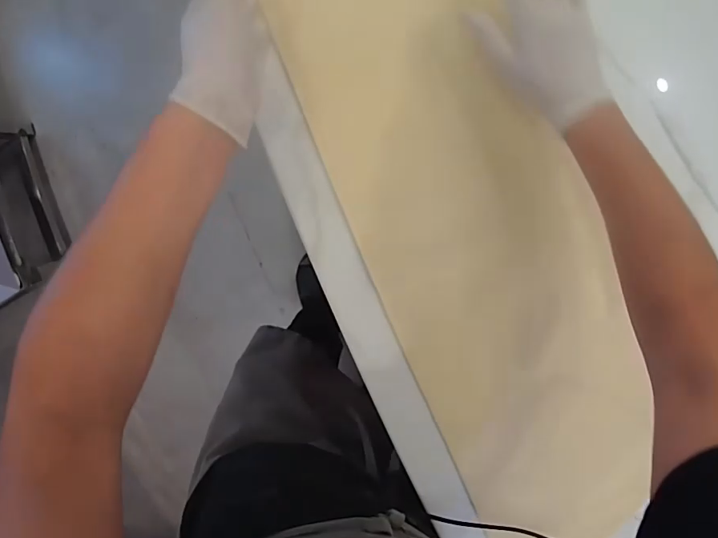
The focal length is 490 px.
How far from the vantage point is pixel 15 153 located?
1.136m

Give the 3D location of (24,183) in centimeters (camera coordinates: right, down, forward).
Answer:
(-97.6, -23.7, 117.1)

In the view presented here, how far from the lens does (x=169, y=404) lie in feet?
4.954

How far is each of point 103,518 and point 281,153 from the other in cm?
33.3

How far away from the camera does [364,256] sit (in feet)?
1.531

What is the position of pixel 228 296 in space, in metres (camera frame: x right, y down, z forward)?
(-0.392, 0.084, 1.445)

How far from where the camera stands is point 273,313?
151.7 centimetres

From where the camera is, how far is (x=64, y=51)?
3.892ft

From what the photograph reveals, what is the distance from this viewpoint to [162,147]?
11.19 inches

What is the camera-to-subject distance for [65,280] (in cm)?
25.4

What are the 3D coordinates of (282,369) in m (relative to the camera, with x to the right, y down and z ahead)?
(-0.111, 0.146, 0.699)

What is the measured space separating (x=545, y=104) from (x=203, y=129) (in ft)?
0.859

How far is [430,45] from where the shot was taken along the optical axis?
1.360 ft

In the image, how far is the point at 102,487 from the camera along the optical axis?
0.248 meters
